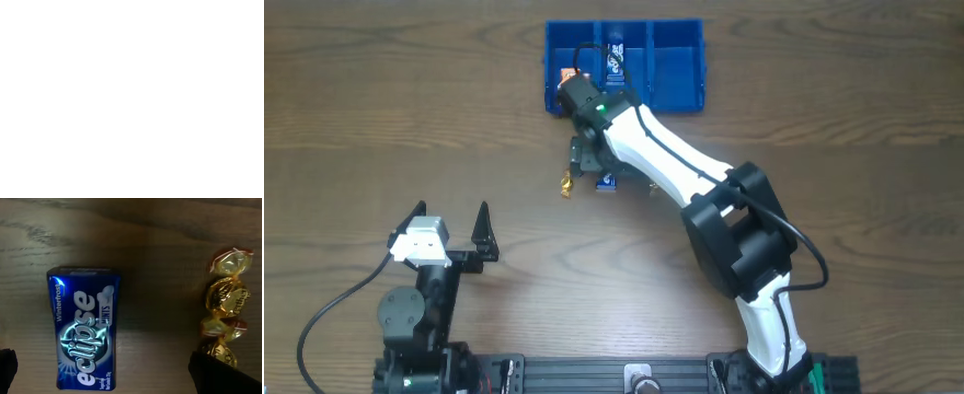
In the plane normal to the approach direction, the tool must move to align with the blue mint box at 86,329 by 1.0 centimeters left and 1.2 centimeters up.
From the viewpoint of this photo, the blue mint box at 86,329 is 9.7 centimeters away.
